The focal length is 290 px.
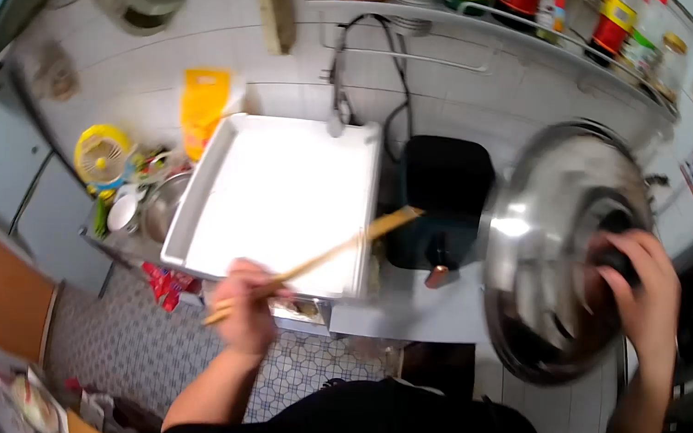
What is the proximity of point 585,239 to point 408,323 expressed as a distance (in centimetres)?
52.7

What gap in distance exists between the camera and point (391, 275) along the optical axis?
70.2 cm

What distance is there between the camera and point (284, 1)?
0.392m

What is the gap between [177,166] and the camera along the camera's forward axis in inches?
28.32

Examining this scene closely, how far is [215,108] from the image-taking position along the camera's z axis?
2.001 feet

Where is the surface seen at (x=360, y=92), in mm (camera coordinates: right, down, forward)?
(29, -286, 616)

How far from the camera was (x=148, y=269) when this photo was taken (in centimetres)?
106.2

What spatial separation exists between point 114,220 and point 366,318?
2.753 feet

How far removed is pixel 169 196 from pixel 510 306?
85.3cm

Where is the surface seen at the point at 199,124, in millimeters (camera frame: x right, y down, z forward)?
(-394, -240, 656)

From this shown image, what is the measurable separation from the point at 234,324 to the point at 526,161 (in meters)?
0.334

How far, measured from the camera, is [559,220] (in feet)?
0.727

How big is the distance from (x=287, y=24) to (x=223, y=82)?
0.229 m

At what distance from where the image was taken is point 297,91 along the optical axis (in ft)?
2.053

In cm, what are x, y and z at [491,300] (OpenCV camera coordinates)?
(13.5, 7.9, 23.4)

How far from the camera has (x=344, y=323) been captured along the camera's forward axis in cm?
66.2

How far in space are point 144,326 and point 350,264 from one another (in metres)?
1.721

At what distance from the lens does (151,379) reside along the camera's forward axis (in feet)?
3.912
